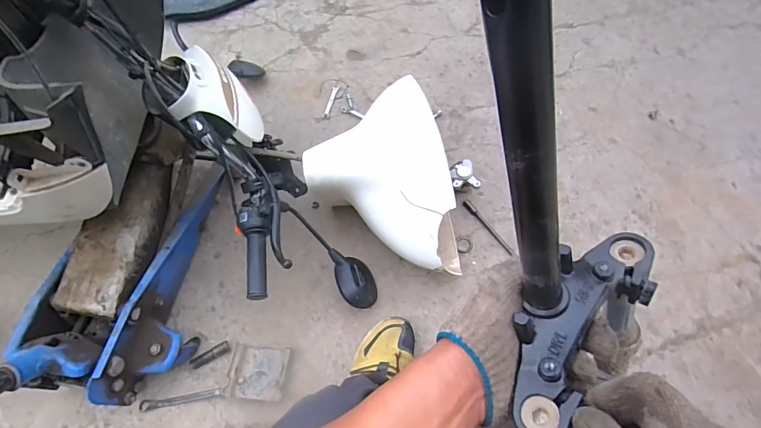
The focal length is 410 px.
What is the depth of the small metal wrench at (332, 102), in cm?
109.3
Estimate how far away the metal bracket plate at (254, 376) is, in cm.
77.3
